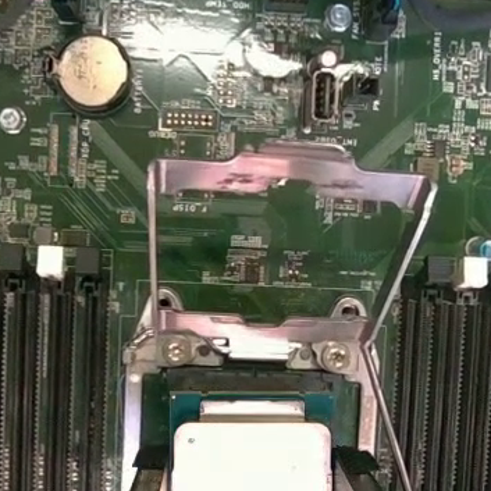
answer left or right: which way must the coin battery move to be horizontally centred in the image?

Right

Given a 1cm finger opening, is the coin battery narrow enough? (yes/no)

No

